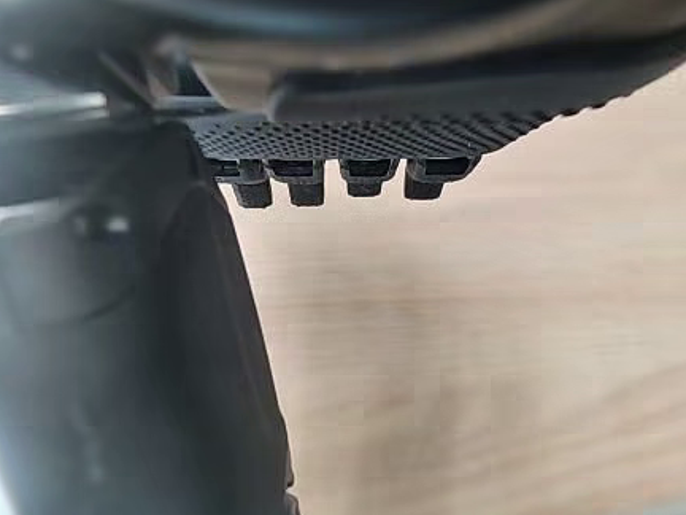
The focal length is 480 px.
In camera coordinates, point (x=504, y=120) has a depth of 7.1cm.
Seen from the camera, point (x=385, y=99) lies at a depth of 6.0cm.
The distance between the lens and point (x=35, y=428) is 5.0cm.
Measured from the camera, point (x=666, y=83) is 46.6cm away.
Between point (x=385, y=99) and point (x=272, y=487), the distance is 5.5cm.
